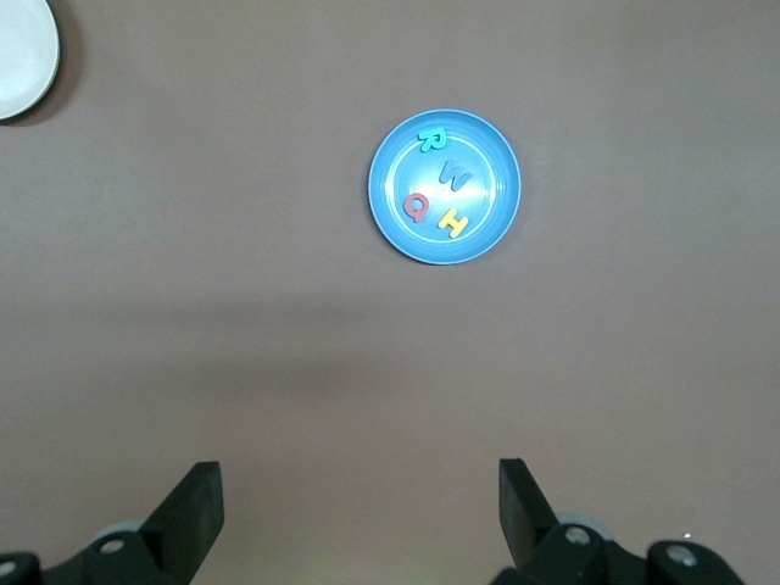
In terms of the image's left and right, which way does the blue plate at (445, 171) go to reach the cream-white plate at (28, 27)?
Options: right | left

left

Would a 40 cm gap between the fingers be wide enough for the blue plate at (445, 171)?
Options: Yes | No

Yes

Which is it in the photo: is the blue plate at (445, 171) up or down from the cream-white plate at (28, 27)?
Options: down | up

down

